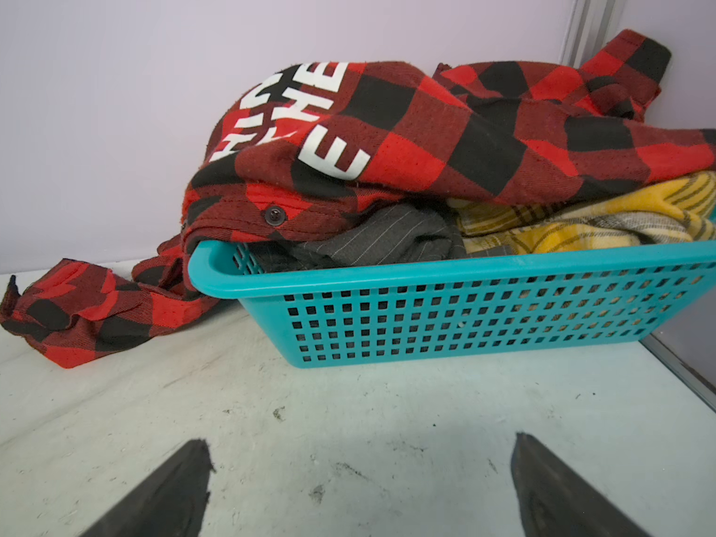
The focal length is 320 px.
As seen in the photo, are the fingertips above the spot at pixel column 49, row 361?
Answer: no
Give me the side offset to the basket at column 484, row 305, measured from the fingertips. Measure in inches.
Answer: 3.1 inches right
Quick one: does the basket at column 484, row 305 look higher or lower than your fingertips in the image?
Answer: higher
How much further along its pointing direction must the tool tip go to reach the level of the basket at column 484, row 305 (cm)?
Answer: approx. 9.9 centimeters
